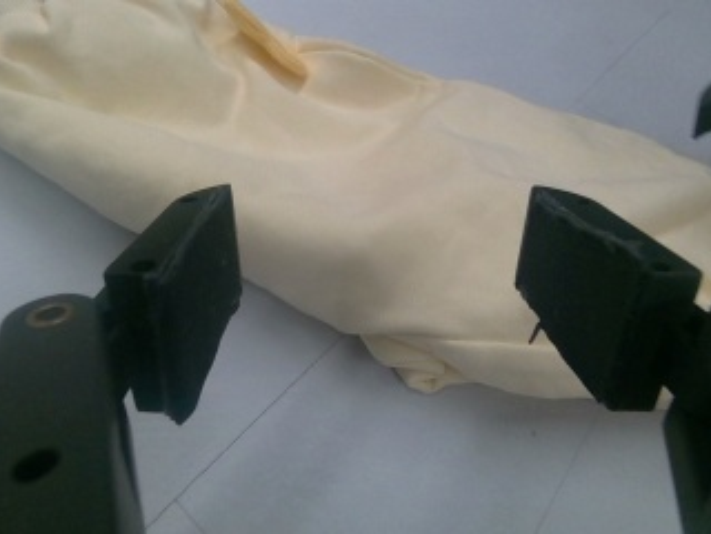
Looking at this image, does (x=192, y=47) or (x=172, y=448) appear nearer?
(x=172, y=448)

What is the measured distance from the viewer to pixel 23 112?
17.9cm

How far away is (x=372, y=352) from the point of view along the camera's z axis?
0.595 ft

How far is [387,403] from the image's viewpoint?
17.4 centimetres

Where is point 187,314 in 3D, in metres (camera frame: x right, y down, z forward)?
(-0.029, 0.008, 0.082)

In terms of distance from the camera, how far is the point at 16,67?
18.6 cm

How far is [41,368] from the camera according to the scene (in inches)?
2.46

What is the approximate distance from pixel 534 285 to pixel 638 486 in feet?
0.379

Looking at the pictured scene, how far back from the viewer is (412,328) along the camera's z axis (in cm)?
16.8

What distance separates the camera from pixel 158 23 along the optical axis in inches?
8.04

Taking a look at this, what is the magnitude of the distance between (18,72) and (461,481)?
22.6cm

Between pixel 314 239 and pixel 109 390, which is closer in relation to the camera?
pixel 109 390

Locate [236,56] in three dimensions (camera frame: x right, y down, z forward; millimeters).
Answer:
(-57, -100, 228)

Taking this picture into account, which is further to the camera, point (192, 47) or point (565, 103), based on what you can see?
point (565, 103)

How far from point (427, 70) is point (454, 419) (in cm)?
20.8

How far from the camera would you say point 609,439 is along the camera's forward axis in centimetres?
18.1

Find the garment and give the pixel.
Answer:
[409, 212]

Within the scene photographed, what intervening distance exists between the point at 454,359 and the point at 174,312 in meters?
0.115
